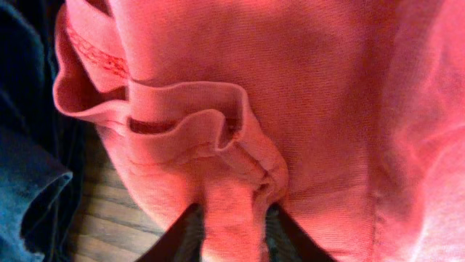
How far off is the shirt near (x=305, y=94) from the hand's fingertips?

5.5 cm

